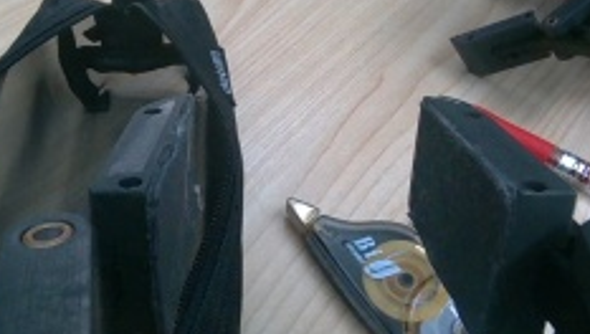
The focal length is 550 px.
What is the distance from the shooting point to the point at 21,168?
0.224 metres

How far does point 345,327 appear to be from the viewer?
203 mm

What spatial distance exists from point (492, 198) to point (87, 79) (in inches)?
7.83

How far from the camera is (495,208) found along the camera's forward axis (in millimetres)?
81

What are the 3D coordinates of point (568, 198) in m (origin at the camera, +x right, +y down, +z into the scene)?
(0.036, 0.004, 0.077)

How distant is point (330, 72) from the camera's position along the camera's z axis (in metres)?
0.274

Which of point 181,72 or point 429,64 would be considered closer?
point 181,72

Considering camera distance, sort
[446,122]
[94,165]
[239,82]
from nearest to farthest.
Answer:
[446,122] < [94,165] < [239,82]

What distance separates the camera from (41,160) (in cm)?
22.8

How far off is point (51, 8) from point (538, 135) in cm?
21.8

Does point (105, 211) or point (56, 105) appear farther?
point (56, 105)

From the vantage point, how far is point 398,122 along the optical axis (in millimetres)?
260

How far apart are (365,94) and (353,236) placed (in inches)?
3.35

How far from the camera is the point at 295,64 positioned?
27.4cm

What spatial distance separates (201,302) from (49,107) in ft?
0.513

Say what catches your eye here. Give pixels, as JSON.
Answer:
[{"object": "clear correction tape dispenser", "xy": [408, 287]}]

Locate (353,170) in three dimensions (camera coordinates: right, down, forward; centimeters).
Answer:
(2.5, 0.1, 24.2)

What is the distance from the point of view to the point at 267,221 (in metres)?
0.223
